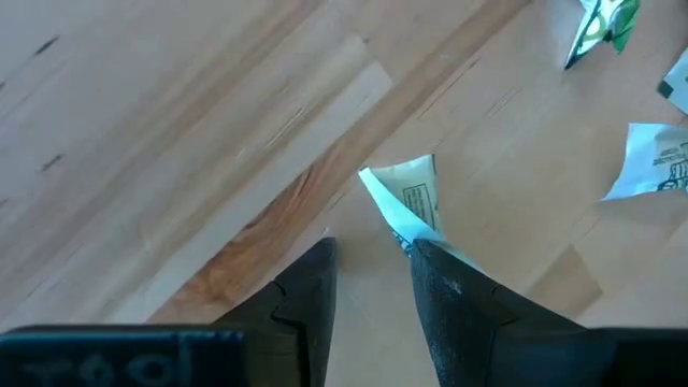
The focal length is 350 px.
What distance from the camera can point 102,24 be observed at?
3.33 inches

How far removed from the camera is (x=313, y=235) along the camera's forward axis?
0.108m

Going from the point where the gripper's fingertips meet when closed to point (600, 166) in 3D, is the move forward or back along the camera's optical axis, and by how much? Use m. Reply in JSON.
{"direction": "forward", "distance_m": 0.024}

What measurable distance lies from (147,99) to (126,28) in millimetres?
17

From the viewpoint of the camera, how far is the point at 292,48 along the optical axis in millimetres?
97

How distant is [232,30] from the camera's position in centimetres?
9.3

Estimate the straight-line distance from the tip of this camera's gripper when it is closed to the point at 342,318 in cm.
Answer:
2.5

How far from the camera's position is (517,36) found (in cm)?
11.5

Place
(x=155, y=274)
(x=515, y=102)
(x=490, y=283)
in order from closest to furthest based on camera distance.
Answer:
(x=490, y=283), (x=155, y=274), (x=515, y=102)

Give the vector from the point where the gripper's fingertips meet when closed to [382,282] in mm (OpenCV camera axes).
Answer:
(2, 9, 7)

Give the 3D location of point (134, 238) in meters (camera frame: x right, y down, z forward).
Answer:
(-0.058, 0.011, 0.095)

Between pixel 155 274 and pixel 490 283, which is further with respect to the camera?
pixel 155 274

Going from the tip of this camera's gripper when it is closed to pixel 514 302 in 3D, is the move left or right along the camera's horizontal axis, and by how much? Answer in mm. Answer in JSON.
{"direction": "right", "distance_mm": 22}

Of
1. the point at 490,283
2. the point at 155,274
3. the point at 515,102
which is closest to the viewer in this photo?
the point at 490,283

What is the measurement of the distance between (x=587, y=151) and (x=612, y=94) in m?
0.023

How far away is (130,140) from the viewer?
9.0 centimetres

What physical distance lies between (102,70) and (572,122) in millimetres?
149

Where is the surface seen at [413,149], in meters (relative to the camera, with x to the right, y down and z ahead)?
(0.021, -0.015, 0.112)

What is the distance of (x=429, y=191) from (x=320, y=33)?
5.8 cm

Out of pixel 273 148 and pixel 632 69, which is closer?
pixel 273 148

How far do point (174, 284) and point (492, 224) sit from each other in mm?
106

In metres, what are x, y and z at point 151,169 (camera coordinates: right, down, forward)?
(-0.052, -0.007, 0.093)

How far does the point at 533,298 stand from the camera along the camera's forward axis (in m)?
0.135

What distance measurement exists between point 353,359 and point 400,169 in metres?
0.066

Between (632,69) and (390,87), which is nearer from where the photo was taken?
(390,87)

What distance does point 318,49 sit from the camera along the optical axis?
99 mm

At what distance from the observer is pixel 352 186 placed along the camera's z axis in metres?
0.108
